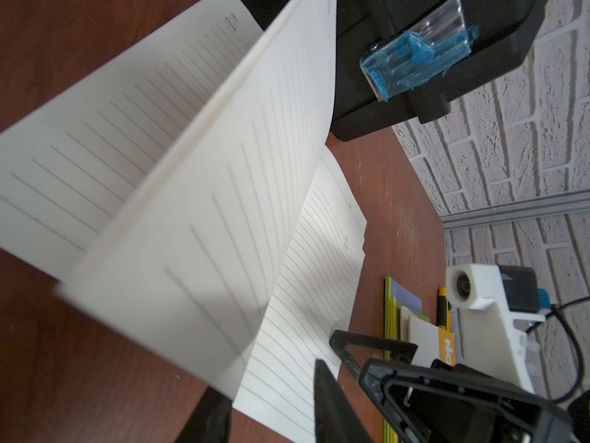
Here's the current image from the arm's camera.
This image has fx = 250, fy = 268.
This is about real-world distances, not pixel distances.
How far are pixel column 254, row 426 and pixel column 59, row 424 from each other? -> 11.0 centimetres
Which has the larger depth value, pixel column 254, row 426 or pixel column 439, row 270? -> Pixel column 439, row 270
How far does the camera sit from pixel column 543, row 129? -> 53.4 centimetres
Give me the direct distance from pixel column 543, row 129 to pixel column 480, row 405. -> 61.2 centimetres
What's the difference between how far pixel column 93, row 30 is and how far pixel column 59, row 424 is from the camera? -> 3.4 centimetres
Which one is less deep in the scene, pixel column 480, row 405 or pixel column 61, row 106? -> Pixel column 61, row 106
